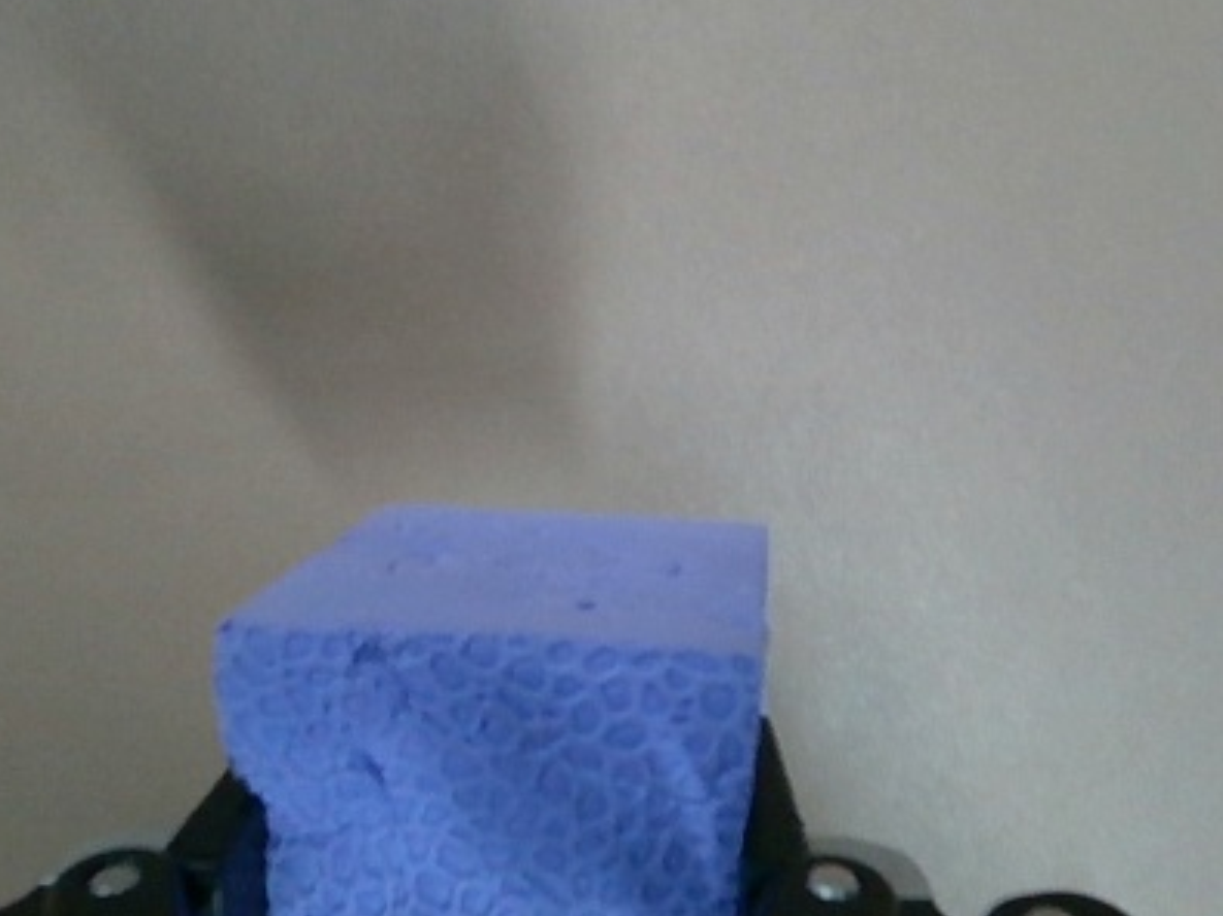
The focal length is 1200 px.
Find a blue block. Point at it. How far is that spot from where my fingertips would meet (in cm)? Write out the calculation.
Where the fingertips would meet: at (516, 813), depth ≈ 16.4 cm
Blue block: at (490, 716), depth ≈ 12.4 cm
Forward = object depth − fingertip depth = 12.4 − 16.4 = -4.0 cm
Right of the fingertips ≈ 0.0 cm
Down from the fingertips ≈ -2.5 cm
Straight-line distance = √(forward² + right² + down²) = √((-4.0)² + 0.0² + (-2.5)²) = 4.7 cm
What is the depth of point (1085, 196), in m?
0.27
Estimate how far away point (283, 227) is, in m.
0.27
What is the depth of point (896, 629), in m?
0.29
